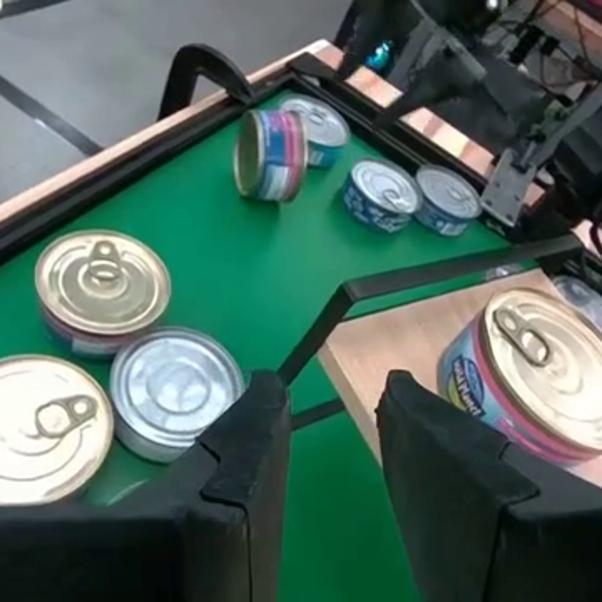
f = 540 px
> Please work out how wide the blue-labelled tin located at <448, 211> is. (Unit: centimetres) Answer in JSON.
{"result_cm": 7.3}
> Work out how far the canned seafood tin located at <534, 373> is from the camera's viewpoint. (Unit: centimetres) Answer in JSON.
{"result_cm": 24.0}
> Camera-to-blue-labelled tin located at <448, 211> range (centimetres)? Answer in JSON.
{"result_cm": 60.5}
